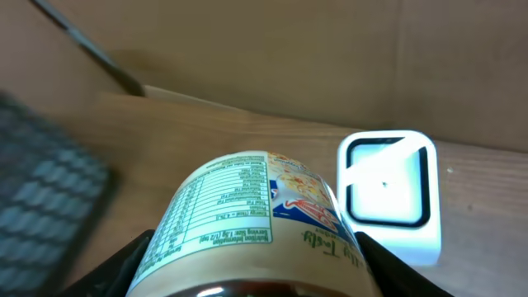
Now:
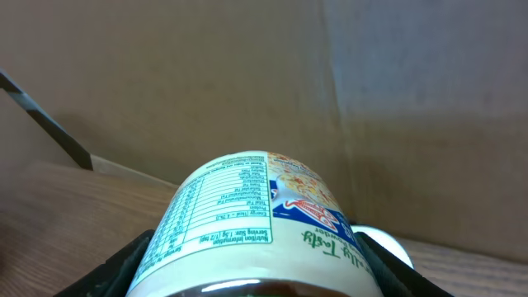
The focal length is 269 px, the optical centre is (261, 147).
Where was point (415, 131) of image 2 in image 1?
[450, 69]
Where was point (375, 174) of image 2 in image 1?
[416, 96]
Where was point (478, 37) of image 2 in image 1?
[503, 16]
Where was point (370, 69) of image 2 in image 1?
[428, 31]
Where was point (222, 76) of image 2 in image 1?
[310, 28]
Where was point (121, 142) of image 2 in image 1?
[187, 74]
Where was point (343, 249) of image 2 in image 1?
on the gripper
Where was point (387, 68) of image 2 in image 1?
[440, 31]
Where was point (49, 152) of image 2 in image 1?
[103, 84]
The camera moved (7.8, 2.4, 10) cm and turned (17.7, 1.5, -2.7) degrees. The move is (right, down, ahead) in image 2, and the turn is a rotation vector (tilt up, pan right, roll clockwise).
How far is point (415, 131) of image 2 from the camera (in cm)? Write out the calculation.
In image 1: (450, 69)
Lens distortion: small
With the camera's turn undone = (450, 69) rotated by (-17.7, -1.5, 2.7) degrees = (435, 163)
Shift in y = 163 − 131 = 32 px
Pixels from centre = 163 − 147 = 16 px
Depth = (focal length × move down − pixels from centre × move ahead) ÷ shift = (269 × 2.4 − 16 × 10) ÷ 32 = (645.6 − 160) ÷ 32 = 485.6 ÷ 32 = 15.2 cm
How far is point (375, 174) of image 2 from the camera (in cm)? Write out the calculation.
In image 1: (416, 96)
Lens distortion: small
With the camera's turn undone = (416, 96) rotated by (-17.7, -1.5, 2.7) degrees = (406, 187)
Shift in x = 406 − 375 = 31 px
Pixels from centre = 406 − 261 = 145 px
Depth = (focal length × move right − pixels from centre × move ahead) ÷ shift = (269 × 7.8 − 145 × 10) ÷ 31 = (2098.2 − 1450) ÷ 31 = 648.2 ÷ 31 = 20.9 cm
